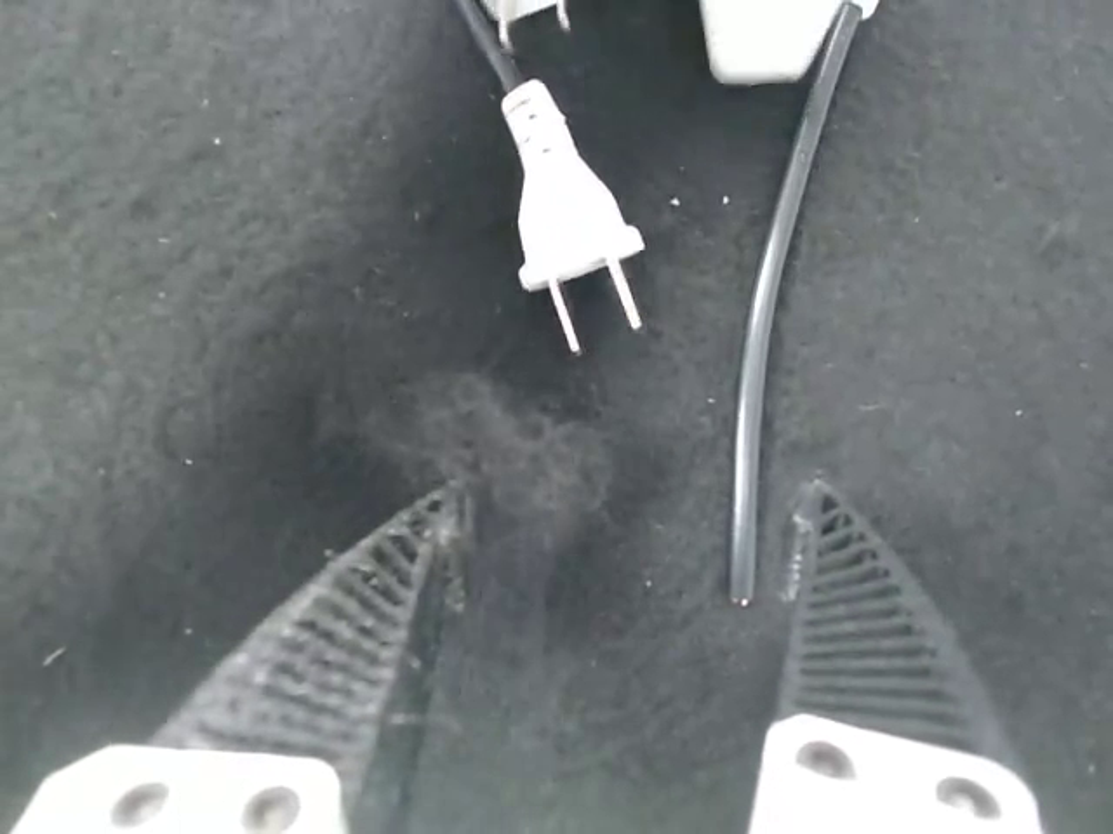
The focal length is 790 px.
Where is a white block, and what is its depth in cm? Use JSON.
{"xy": [766, 35], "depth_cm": 16.1}
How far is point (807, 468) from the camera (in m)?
0.158
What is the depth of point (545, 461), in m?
0.157
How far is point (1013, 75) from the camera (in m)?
0.171
